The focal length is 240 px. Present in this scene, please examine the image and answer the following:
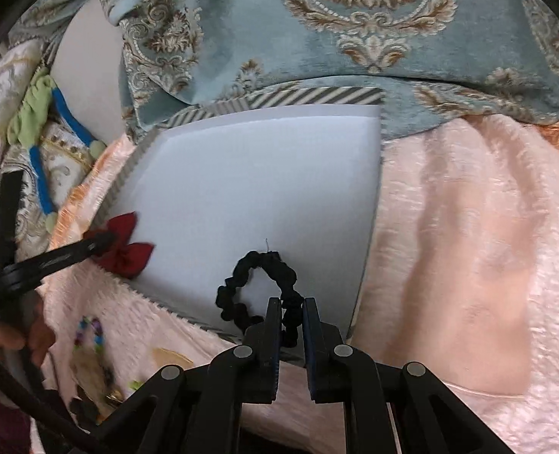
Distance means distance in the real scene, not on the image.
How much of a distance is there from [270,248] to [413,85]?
9.54 inches

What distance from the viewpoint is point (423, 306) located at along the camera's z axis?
105 mm

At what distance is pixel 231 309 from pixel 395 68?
0.294 m

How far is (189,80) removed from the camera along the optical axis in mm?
323

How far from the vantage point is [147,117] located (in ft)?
1.160

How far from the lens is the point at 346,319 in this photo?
0.417ft

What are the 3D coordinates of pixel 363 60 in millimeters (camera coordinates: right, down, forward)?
(94, -195, 208)

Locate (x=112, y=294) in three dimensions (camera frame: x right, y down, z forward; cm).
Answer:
(-18.8, 7.0, 20.6)

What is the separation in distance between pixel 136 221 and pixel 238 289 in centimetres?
18.0

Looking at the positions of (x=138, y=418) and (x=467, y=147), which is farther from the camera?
(x=467, y=147)

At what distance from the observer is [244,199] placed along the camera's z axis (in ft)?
0.670

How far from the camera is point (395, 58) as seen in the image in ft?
0.630

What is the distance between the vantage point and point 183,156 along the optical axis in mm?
286

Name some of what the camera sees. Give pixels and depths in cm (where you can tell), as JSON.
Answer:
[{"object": "pink plush blanket", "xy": [457, 242], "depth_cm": 11.4}, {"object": "black scrunchie", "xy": [247, 281], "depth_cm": 16.0}, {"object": "blue damask cushion", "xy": [361, 33]}]

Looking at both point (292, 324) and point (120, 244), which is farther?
point (120, 244)

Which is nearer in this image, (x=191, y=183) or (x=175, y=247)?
(x=175, y=247)

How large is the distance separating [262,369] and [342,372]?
2.6cm

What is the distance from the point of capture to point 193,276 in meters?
0.180
